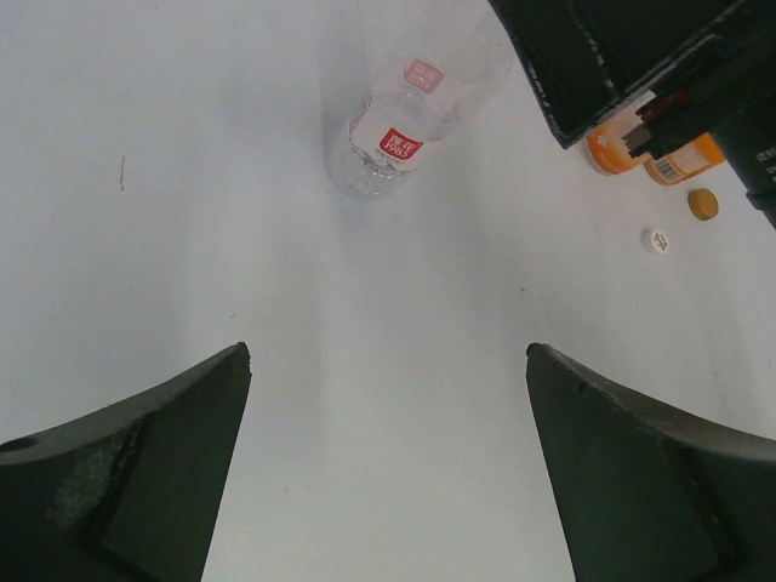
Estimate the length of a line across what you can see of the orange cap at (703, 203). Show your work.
True span ≈ 4.1 cm
Opposite edges: (703, 188), (703, 220)
Span in the image = 220 − 188 = 32 px
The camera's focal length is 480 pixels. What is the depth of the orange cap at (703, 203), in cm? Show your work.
Depth = focal length × true span ÷ span in the image = 480 × 4.1 ÷ 32 = 61.5 cm
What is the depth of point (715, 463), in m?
0.063
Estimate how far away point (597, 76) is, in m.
0.164
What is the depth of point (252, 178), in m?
0.367
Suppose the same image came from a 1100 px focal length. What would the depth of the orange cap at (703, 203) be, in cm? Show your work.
Depth = focal length × true span ÷ span in the image = 1100 × 4.1 ÷ 32 = 140.9 cm
